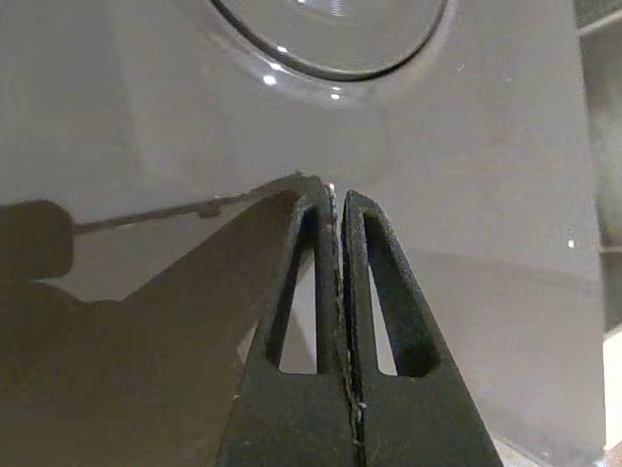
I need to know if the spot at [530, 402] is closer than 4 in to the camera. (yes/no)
No.
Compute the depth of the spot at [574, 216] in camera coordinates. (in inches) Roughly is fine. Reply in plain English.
From where the picture was taken, the spot at [574, 216] is about 9 in away.
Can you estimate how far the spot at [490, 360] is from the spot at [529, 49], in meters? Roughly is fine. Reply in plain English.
Measured in 3D, the distance from the spot at [529, 49] to the spot at [490, 360] is 0.12 m.
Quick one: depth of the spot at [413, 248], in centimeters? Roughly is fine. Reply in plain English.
The spot at [413, 248] lies at roughly 18 cm from the camera.
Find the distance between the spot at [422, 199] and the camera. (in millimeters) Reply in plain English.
The depth of the spot at [422, 199] is 184 mm.
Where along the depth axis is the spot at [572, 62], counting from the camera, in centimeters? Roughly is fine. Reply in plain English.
The spot at [572, 62] lies at roughly 23 cm from the camera.
